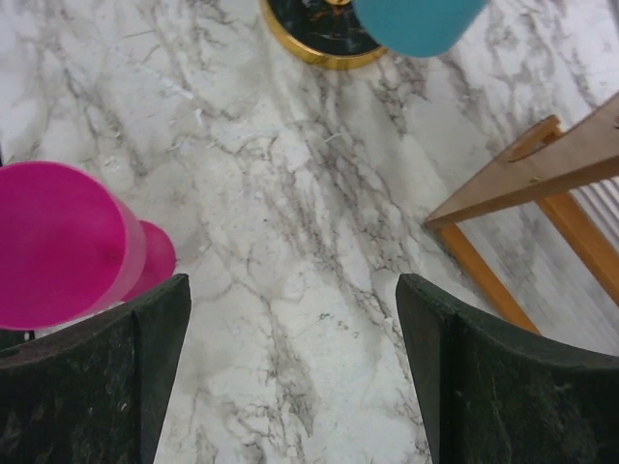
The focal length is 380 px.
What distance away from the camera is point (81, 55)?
36.0cm

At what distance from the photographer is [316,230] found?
37.7 cm

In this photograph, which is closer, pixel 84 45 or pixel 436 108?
pixel 84 45

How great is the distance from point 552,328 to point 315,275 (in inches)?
10.47

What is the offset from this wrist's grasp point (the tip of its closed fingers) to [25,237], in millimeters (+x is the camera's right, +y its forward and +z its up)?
(-149, 56, 16)

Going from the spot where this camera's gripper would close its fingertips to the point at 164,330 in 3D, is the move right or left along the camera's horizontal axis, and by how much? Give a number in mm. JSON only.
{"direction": "left", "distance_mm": 40}

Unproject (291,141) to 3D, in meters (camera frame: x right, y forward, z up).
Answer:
(-0.020, 0.384, 0.093)

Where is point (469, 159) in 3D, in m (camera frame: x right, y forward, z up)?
(0.174, 0.417, 0.082)

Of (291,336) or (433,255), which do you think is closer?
(291,336)

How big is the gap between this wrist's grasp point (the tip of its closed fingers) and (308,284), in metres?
0.222

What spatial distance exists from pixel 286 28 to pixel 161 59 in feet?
0.421

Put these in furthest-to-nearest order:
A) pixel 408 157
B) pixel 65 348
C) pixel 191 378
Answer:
pixel 408 157
pixel 191 378
pixel 65 348

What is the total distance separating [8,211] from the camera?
0.192m

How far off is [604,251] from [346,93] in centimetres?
27.2

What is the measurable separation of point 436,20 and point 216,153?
0.227 metres

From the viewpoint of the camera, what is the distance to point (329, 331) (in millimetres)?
367

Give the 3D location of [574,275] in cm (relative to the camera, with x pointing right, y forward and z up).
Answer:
(29.2, 41.9, -4.6)

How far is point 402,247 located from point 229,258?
17.4 centimetres

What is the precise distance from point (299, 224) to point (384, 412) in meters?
0.200

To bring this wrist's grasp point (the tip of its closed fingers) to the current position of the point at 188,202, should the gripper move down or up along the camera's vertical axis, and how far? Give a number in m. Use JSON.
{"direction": "up", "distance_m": 0.048}

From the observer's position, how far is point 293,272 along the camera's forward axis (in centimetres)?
36.8

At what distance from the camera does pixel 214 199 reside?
36.4 cm

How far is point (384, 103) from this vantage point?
40.8 cm

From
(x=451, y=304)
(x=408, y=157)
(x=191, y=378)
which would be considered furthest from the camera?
(x=408, y=157)

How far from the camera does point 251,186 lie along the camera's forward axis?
372 mm

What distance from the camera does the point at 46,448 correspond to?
0.225 feet
